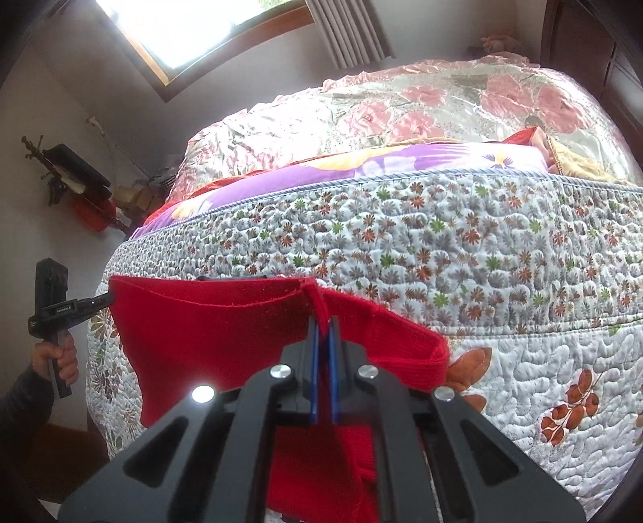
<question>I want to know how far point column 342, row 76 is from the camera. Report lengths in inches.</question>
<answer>50.4 inches</answer>
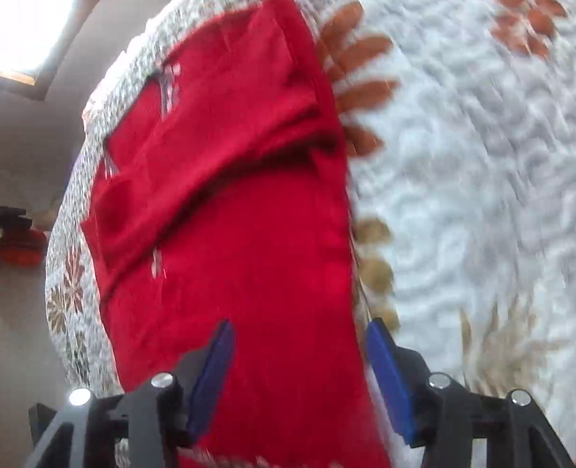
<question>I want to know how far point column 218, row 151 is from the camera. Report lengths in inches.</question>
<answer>9.8 inches</answer>
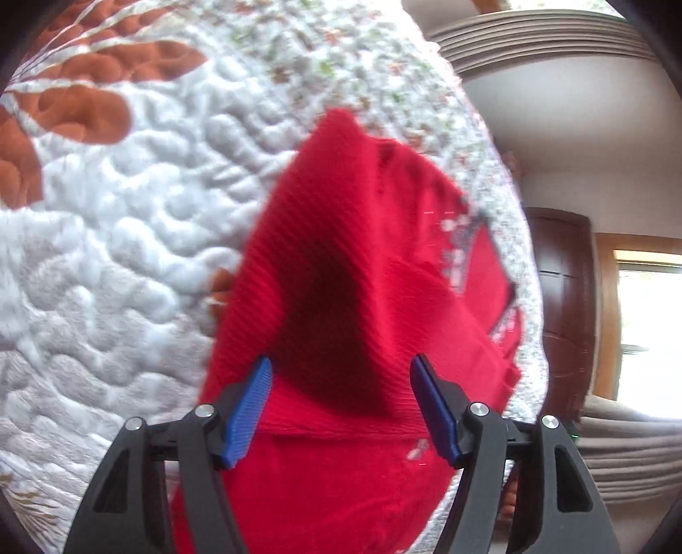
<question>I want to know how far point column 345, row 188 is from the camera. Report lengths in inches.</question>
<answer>4.8 inches</answer>
